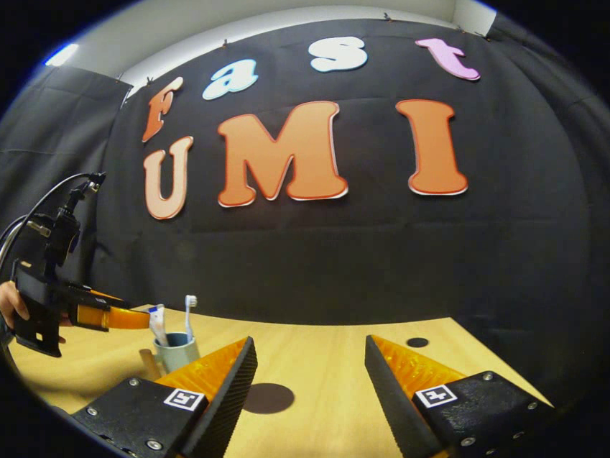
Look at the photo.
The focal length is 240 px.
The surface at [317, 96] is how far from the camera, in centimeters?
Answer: about 55.0 cm
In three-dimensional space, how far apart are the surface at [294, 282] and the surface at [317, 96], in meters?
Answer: about 0.588 m
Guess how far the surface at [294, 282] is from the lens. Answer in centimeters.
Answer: about 59.3 cm
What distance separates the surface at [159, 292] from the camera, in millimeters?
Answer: about 708 mm
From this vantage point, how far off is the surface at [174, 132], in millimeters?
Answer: about 676 mm
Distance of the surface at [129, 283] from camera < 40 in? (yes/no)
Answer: yes
